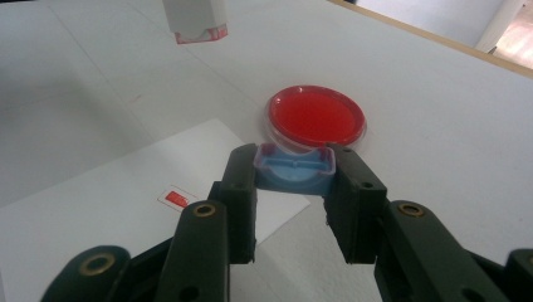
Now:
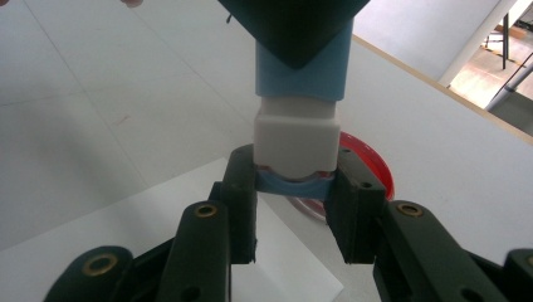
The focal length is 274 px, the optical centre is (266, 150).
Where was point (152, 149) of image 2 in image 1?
[159, 116]
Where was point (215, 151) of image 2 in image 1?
[210, 114]
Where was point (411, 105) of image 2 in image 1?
[407, 60]
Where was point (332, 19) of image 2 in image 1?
moved
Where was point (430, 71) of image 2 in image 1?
[466, 34]
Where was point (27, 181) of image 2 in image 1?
[69, 144]
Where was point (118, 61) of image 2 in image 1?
[133, 56]
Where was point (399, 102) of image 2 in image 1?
[393, 60]
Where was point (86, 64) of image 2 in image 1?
[108, 62]
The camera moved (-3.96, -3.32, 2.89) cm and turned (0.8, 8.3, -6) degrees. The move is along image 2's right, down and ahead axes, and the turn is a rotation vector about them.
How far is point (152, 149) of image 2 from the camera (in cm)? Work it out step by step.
Same point in image 1: (159, 116)
Lens distortion: small
Corrected for the turn = (159, 116) rotated by (-0.8, -8.3, 6) degrees = (115, 104)
Parallax in y = 104 − 149 = -45 px
Pixels from centre = 104 − 150 = -46 px
Depth = (focal length × move down − pixels from centre × move ahead) ÷ parallax = (274 × (-3.32) − (-46) × 2.89) ÷ (-45) = (-909.68 − (-132.94)) ÷ (-45) = -776.74 ÷ (-45) = 17.3 cm
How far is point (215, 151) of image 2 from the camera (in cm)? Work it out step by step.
Same point in image 1: (210, 114)
Lens distortion: small
Corrected for the turn = (210, 114) rotated by (-0.8, -8.3, 6) degrees = (171, 109)
Parallax in x = 171 − 215 = -44 px
Pixels from centre = 171 − 266 = -95 px
Depth = (focal length × move right − pixels from centre × move ahead) ÷ parallax = (274 × (-3.96) − (-95) × 2.89) ÷ (-44) = (-1085.04 − (-274.55)) ÷ (-44) = -810.49 ÷ (-44) = 18.4 cm
